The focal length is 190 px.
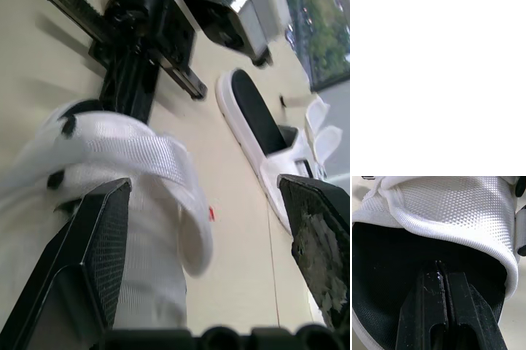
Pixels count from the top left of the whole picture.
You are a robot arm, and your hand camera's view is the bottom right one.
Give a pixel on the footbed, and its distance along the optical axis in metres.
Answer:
[387,282], 0.095 metres

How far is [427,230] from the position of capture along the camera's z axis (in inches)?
2.96

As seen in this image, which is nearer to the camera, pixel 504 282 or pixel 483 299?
pixel 483 299

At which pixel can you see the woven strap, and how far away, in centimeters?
(454,209), 8.1 centimeters

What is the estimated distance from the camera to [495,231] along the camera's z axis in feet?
0.284

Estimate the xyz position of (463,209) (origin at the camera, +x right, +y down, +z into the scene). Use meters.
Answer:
(0.011, -0.023, 0.082)

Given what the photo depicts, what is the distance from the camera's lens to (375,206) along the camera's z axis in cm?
9.9

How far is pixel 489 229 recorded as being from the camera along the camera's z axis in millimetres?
85

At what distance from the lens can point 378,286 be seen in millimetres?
94

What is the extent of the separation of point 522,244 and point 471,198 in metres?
0.038

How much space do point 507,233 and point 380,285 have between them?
67 mm

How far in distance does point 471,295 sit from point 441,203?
0.041 metres

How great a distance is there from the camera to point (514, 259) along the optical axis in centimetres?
9.2

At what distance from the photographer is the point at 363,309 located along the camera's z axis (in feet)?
0.287

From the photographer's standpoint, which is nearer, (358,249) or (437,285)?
(437,285)

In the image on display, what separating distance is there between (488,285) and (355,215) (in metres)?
0.084

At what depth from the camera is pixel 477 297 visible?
2.84 inches

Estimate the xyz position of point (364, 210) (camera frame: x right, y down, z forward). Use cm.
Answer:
(-4.2, -3.0, 10.3)
